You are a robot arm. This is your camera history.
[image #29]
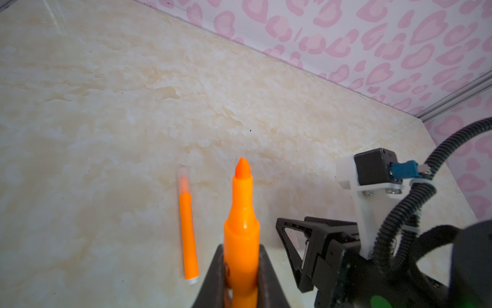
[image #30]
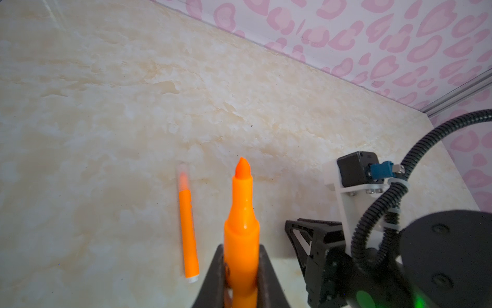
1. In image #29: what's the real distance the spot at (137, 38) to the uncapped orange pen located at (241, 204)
Roughly 416 mm.
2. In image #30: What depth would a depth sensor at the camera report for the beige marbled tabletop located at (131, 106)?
About 263 mm from the camera.
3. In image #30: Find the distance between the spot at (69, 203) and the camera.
Looks like 188 mm.
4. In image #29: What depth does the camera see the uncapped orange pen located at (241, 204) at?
Depth: 68 mm.
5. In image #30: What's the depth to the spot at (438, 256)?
Maybe 91 mm.
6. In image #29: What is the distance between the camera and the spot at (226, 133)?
Its depth is about 318 mm.
